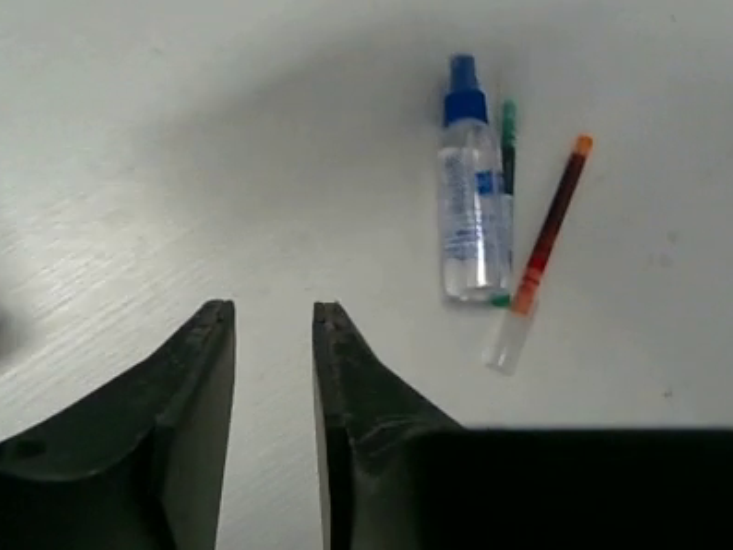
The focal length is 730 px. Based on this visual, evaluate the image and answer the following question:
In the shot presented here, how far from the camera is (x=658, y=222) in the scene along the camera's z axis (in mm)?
427

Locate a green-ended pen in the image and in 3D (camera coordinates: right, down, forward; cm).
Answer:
(506, 141), at (7.7, -7.4, 40.6)

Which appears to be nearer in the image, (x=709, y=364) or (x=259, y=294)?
(x=259, y=294)

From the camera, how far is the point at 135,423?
83 mm

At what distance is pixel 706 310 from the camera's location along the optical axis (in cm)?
42.4

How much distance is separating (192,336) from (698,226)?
38.5 centimetres

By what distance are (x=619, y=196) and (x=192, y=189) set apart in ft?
0.784

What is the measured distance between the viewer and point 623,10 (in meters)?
0.449

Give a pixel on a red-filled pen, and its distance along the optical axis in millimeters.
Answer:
[547,231], 402 millimeters

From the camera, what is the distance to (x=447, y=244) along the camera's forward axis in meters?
0.385

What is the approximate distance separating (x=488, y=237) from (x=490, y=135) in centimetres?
5.6

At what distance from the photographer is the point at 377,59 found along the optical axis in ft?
1.298

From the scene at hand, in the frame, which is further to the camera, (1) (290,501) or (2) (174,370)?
(1) (290,501)

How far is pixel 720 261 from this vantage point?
43.4 centimetres

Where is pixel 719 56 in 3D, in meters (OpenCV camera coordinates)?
(0.218, -0.136, 0.463)

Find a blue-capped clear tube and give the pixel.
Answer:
[469,196]

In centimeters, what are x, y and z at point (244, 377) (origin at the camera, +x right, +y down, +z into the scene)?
(-5.8, 4.9, 34.5)

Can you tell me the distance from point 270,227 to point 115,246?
0.250 feet

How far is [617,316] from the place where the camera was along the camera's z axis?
0.408 metres

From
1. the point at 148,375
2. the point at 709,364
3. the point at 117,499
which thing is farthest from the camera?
the point at 709,364
